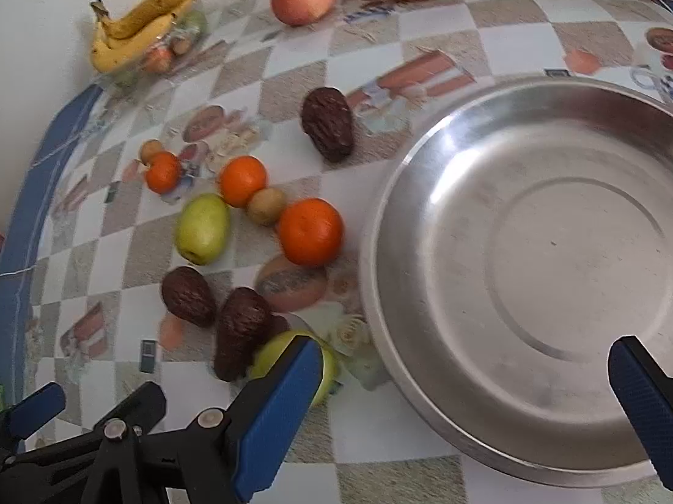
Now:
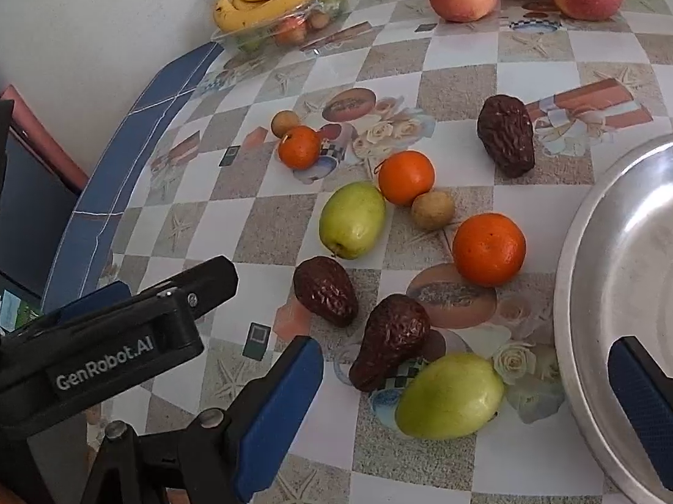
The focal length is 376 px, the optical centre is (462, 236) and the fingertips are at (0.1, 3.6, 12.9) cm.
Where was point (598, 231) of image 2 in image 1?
[408, 196]
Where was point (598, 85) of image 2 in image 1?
[420, 60]
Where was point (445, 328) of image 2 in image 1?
[287, 312]
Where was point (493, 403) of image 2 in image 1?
[328, 376]
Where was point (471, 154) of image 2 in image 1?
[302, 148]
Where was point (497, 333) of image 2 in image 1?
[331, 309]
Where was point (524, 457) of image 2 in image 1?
[374, 423]
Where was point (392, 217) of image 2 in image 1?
[238, 220]
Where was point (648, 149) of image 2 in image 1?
[455, 109]
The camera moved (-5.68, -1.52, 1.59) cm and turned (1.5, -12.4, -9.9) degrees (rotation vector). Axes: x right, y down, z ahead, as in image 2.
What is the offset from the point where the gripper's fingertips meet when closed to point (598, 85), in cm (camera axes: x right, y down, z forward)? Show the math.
Same point in image 1: (420, 60)
Lens distortion: too large to triangulate
Depth by eye ≈ 27.1 cm
Right of the camera ≈ 10.9 cm
Down from the camera ≈ -12.1 cm
From the fingertips = (right, down, depth) - fingertips = (10.9, -12.1, 27.1) - (0.1, 3.6, 12.9) = (10.8, -15.7, 14.2) cm
Between the fingers? no
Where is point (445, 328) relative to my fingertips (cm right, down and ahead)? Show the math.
Same point in image 1: (287, 312)
Lens distortion: too large to triangulate
Depth by eye ≈ 20.9 cm
Right of the camera ≈ -0.9 cm
Down from the camera ≈ 5.3 cm
From the fingertips = (right, down, depth) - fingertips = (-0.9, 5.3, 20.9) - (0.1, 3.6, 12.9) = (-1.0, 1.7, 8.0) cm
Between the fingers? no
